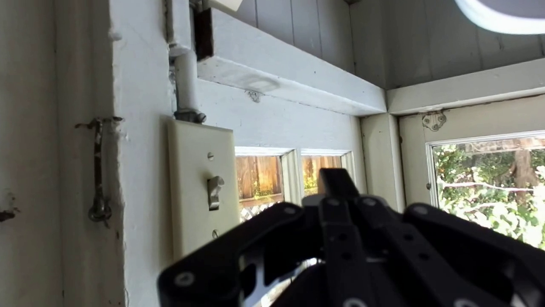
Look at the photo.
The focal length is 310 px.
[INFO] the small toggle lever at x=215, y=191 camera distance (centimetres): 23.9
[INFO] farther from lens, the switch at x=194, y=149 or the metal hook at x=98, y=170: switch
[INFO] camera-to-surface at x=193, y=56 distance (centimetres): 26.3
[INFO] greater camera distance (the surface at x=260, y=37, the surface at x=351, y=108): surface at x=351, y=108
